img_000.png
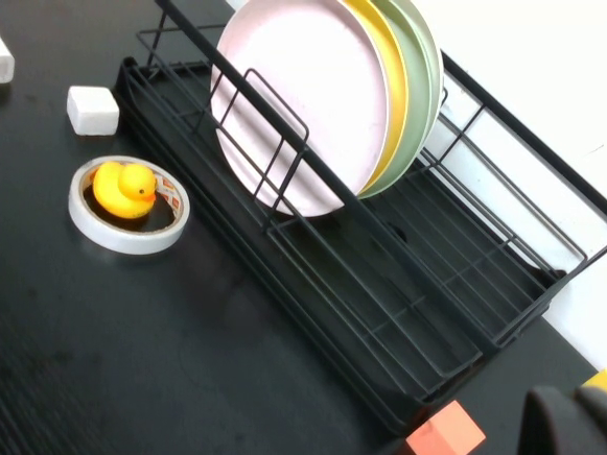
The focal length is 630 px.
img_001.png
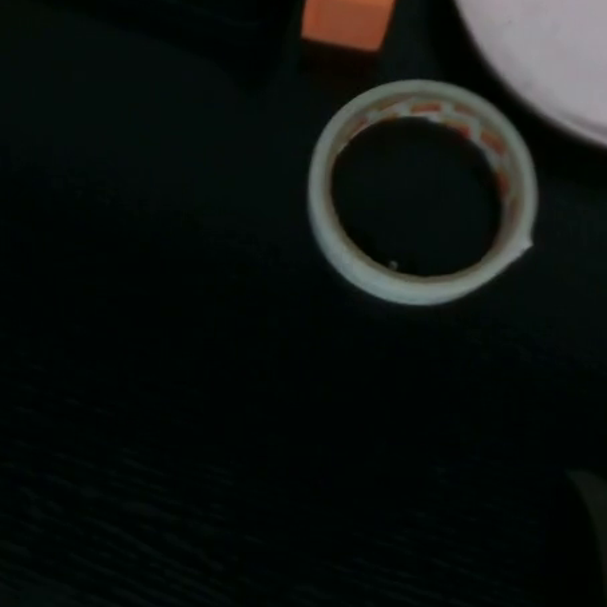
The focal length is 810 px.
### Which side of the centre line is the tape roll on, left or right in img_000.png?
left

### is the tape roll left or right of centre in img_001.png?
right

